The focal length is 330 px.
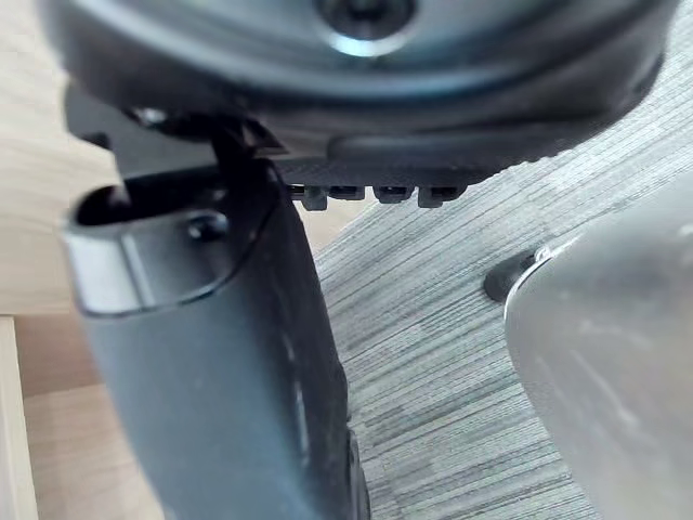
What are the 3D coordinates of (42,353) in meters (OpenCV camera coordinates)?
(-0.451, 0.127, 0.463)

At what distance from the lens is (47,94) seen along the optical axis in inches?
9.32

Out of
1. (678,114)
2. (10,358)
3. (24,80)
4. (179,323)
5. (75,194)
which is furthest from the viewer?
(678,114)

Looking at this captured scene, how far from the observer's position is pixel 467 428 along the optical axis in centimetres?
56.7

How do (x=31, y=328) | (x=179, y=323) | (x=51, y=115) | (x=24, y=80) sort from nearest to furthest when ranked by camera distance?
1. (x=179, y=323)
2. (x=24, y=80)
3. (x=51, y=115)
4. (x=31, y=328)

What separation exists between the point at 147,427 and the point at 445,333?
59.1 centimetres

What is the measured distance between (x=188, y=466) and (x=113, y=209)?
0.045 metres

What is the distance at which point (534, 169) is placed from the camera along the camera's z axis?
567 mm

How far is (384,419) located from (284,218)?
65.0cm

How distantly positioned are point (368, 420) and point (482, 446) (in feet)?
0.688

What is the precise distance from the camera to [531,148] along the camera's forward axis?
63 millimetres

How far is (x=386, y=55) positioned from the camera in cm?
4.4

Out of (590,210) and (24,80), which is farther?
(590,210)

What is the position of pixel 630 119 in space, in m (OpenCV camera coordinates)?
(0.441, -0.234, 0.514)

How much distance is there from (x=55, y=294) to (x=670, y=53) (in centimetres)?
95.5

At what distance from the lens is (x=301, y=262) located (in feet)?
0.220

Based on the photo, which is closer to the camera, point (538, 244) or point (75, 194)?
point (75, 194)

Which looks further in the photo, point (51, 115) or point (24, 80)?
point (51, 115)

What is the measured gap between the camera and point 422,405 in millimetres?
603

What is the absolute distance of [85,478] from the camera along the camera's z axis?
0.513 m

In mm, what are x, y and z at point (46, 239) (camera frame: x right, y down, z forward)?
(-321, -27, 333)

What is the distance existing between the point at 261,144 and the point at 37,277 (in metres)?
0.460

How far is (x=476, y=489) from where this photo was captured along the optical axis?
0.549m
